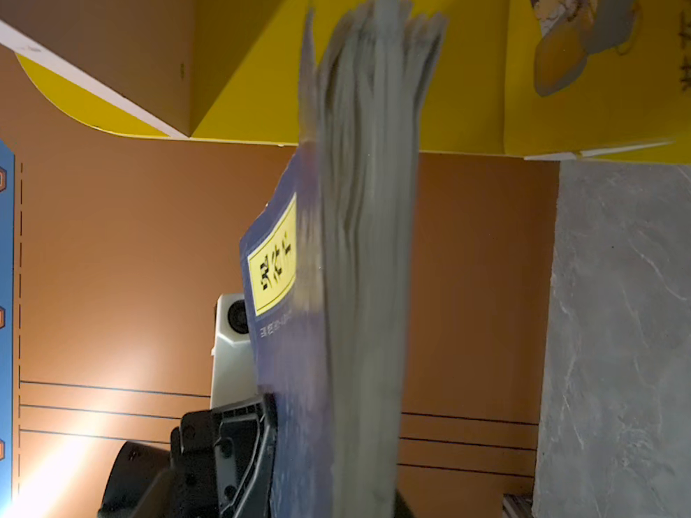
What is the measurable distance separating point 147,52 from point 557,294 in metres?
0.55

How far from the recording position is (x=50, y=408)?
2.213 feet

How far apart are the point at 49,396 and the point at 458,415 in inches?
24.18

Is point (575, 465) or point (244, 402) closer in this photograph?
point (244, 402)

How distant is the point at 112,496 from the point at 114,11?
0.29 metres

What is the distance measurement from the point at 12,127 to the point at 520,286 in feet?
2.51

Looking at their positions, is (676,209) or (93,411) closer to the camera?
(676,209)

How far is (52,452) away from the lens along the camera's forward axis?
0.68 metres

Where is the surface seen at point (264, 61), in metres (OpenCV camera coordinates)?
(-0.058, -0.128, 0.312)

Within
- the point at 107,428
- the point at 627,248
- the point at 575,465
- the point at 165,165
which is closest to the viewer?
the point at 627,248

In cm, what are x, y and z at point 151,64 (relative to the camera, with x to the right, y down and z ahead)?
(-10.0, -9.3, 22.1)

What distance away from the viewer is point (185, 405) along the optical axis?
69.3cm

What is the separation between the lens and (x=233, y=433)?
25.8 cm

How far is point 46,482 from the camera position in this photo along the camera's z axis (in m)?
0.69

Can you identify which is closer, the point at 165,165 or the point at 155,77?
the point at 155,77

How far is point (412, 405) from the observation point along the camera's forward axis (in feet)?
2.38

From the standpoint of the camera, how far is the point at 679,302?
44.3 cm

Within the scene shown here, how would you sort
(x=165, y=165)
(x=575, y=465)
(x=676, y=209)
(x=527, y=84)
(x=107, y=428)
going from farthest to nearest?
(x=107, y=428) → (x=165, y=165) → (x=575, y=465) → (x=676, y=209) → (x=527, y=84)

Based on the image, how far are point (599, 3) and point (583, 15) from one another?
1.2cm

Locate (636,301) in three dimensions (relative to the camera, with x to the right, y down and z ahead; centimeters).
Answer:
(26.3, 3.4, 49.3)

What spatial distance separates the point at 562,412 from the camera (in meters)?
0.61

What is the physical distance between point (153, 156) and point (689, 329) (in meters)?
0.62

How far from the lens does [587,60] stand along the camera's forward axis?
0.24m
